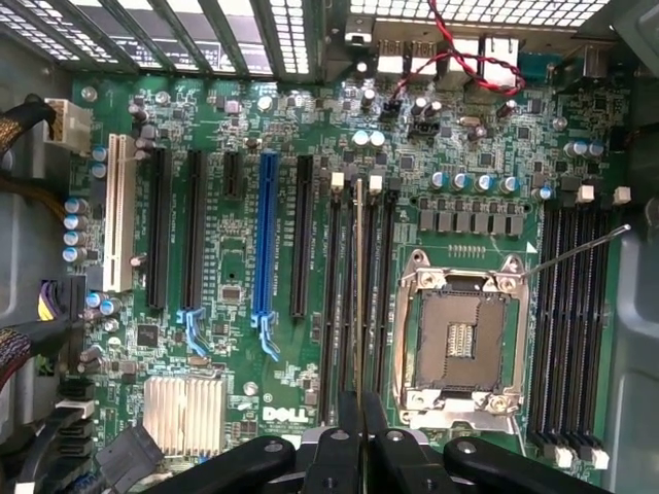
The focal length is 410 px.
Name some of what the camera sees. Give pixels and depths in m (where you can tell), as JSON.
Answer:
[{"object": "ram", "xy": [358, 310]}, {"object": "empty processor socket", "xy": [459, 346], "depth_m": 0.238}, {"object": "motherboard", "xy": [237, 372], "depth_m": 0.238}]

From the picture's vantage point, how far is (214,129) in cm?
23.3

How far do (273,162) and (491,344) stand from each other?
0.164 metres

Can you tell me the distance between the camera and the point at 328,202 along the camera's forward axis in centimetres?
23.5

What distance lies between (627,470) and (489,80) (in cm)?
22.7

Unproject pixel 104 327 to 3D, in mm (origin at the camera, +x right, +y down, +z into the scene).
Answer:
(-131, 44, 235)

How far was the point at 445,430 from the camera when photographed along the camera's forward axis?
0.790 feet

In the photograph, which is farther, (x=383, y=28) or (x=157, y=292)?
(x=157, y=292)

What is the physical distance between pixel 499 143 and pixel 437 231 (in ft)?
0.206

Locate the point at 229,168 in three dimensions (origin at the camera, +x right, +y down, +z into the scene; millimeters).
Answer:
(-56, -47, 227)

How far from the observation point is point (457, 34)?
0.667ft

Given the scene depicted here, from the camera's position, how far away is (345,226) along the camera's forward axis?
23.5 centimetres

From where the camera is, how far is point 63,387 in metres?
0.229

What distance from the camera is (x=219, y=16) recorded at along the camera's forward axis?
0.167 m

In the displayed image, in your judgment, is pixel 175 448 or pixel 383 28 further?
pixel 175 448

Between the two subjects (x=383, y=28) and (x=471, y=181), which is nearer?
(x=383, y=28)

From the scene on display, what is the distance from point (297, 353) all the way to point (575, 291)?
0.167 metres

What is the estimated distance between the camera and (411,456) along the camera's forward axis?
97 mm
